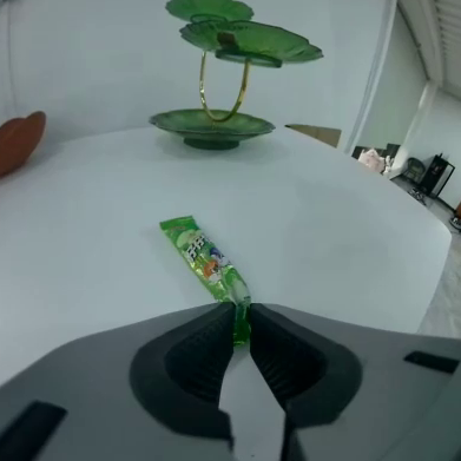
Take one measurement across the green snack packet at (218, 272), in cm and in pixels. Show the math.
True size: about 2.5 cm
Opposite edges: (202, 283), (231, 264)
Size in the image = sqrt((231 - 202)^2 + (283 - 264)^2) = 35 px
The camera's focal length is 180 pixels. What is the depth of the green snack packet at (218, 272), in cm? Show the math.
Distance from the camera = focal length * true size / size in the image = 180 * 2.5 / 35 = 12.9 cm
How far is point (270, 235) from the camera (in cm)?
16.9
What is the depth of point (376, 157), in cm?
215.3
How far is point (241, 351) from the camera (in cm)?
10.4
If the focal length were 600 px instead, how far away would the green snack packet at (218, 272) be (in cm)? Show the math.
Distance from the camera = focal length * true size / size in the image = 600 * 2.5 / 35 = 42.9 cm
